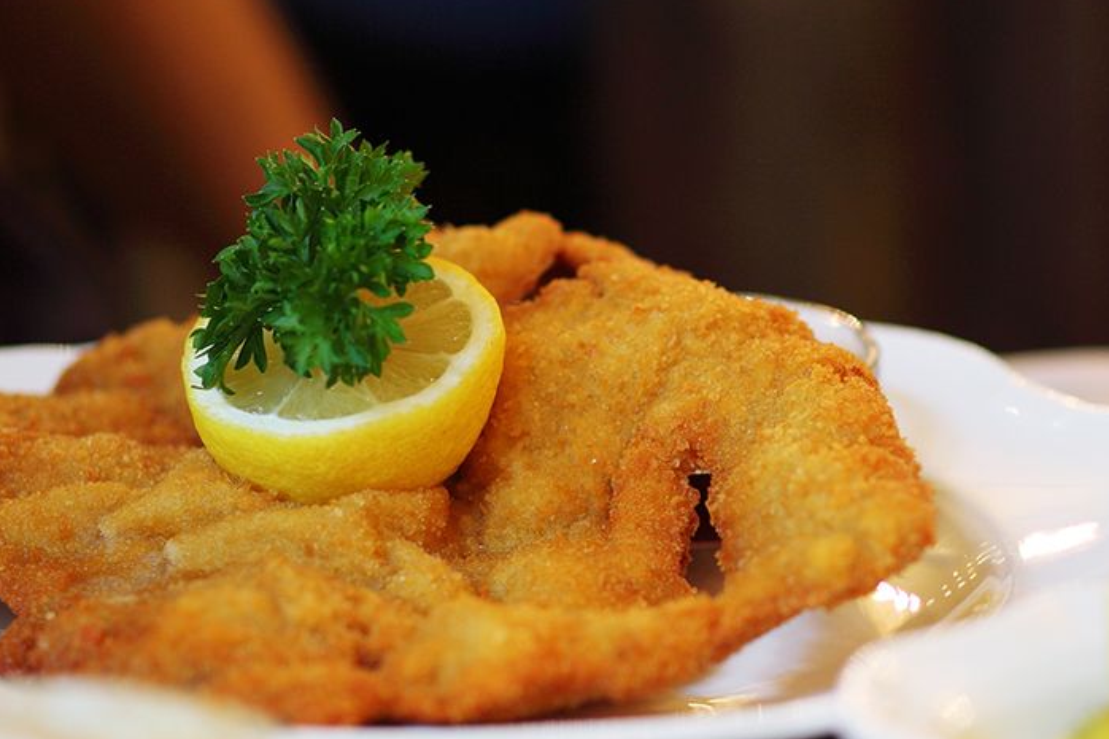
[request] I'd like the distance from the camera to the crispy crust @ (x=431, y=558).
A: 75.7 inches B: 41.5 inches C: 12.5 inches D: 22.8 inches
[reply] D
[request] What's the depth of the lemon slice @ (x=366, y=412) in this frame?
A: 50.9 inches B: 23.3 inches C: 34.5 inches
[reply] B
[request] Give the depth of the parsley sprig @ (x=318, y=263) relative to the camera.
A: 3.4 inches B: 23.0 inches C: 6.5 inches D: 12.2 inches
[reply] B
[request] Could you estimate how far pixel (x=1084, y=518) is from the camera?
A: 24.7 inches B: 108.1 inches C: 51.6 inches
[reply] A
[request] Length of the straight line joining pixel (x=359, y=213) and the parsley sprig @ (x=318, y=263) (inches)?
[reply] 0.5 inches
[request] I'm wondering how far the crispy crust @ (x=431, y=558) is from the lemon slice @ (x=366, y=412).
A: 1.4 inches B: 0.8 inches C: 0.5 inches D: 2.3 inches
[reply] A
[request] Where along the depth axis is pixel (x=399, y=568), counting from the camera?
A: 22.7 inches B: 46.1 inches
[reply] A
